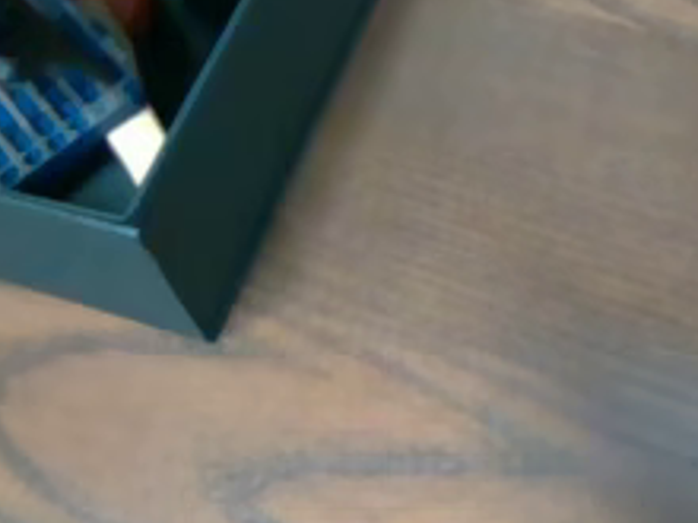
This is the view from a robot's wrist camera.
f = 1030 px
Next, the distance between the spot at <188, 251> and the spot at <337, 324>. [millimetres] About 61 mm.
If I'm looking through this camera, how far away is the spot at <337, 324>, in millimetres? About 357 mm.
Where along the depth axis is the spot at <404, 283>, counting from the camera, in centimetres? About 36 cm.
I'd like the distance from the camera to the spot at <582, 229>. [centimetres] About 36 cm.
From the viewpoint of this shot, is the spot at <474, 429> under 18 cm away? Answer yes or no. No.
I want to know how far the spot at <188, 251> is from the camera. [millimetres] About 324 mm.
